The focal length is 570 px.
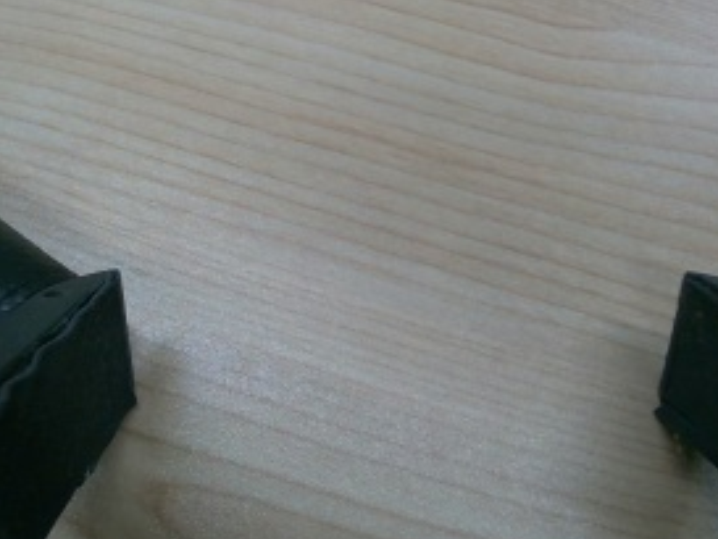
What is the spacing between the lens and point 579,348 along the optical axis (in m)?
0.099

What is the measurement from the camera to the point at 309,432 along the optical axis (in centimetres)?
9.2

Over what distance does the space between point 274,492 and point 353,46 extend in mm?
97

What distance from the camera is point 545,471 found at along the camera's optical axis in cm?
9.0

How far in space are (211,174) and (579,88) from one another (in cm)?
8.2

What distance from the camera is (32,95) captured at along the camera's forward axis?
0.122m

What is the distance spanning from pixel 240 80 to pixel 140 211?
38 mm

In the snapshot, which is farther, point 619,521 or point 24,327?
point 619,521

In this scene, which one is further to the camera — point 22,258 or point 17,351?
point 22,258

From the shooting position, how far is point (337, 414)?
9.3 cm

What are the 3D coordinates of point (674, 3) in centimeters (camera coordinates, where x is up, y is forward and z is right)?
(6.5, 13.9, 7.7)

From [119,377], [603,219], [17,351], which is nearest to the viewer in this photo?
[17,351]

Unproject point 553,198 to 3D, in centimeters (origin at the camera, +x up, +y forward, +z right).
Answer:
(1.4, 11.3, 3.8)

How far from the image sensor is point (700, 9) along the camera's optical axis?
0.454ft

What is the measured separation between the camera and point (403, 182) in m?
0.114

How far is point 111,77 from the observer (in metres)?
0.124

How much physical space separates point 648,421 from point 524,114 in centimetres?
6.6

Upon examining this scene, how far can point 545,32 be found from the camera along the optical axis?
13.4 centimetres

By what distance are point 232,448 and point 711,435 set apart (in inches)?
2.72

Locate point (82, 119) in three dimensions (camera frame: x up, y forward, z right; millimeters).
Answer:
(32, 119, -59)

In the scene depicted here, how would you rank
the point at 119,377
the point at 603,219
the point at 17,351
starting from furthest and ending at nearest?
the point at 603,219, the point at 119,377, the point at 17,351

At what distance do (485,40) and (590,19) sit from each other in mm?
27

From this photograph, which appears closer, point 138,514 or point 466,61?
point 138,514
